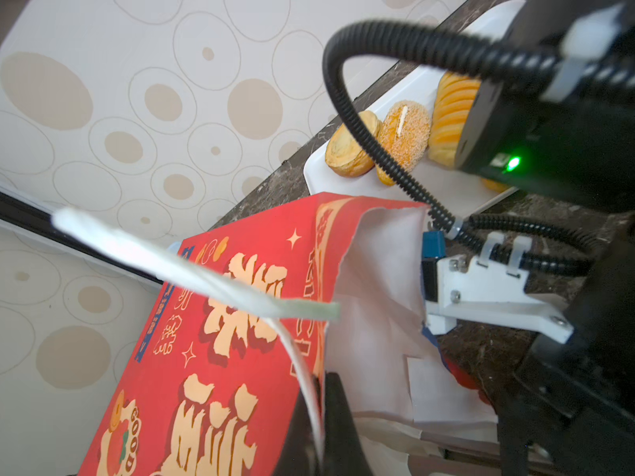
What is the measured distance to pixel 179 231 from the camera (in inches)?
25.06

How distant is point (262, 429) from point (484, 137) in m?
0.132

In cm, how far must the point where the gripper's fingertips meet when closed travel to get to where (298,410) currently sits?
1.9

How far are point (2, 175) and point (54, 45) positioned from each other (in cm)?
24.7

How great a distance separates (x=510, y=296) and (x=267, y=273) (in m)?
0.134

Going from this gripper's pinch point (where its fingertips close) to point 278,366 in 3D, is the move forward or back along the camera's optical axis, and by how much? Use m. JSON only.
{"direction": "forward", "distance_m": 0.019}

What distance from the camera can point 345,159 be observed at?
1.195ft

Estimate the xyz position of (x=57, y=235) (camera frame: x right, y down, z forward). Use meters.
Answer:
(-0.511, -0.006, 0.526)

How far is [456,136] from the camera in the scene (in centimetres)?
29.3

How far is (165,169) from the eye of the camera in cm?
54.1

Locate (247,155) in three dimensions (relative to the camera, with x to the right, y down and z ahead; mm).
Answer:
(-148, -163, 566)

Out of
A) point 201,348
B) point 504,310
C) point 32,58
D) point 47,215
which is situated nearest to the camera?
point 504,310

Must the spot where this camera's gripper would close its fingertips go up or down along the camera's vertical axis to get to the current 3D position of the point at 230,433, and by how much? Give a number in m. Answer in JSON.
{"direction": "down", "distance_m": 0.028}

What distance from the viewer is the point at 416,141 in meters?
0.315

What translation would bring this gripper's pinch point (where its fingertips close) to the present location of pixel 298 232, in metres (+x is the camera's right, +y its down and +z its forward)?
(-0.010, -0.054, 0.049)

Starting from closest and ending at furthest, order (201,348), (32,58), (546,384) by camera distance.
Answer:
1. (546,384)
2. (201,348)
3. (32,58)

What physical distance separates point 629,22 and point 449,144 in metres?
0.254

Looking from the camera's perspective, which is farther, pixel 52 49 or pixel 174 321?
pixel 52 49

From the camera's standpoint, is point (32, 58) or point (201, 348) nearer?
point (201, 348)

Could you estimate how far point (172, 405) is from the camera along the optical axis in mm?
148

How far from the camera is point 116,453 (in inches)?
6.39

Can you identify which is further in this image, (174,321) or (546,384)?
(174,321)

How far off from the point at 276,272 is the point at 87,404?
20.42 inches

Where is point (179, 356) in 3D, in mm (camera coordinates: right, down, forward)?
(-86, 69, 167)

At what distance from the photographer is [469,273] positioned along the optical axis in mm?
159

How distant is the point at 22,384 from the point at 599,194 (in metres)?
0.643

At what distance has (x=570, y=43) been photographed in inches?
2.51
